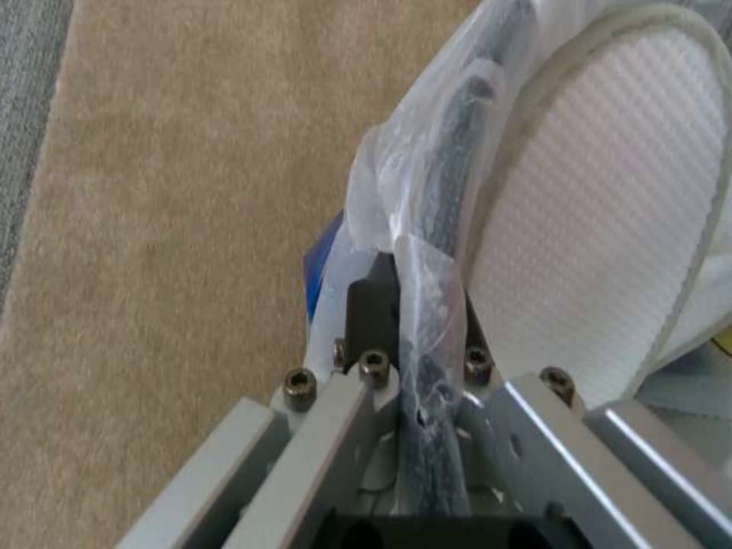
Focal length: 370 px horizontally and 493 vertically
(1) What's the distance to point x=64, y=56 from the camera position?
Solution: ~17.5 in.
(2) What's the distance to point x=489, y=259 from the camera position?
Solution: ~6.0 in.
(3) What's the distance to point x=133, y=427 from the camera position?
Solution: ~14.5 in.
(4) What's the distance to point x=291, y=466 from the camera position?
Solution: ~2.7 in.
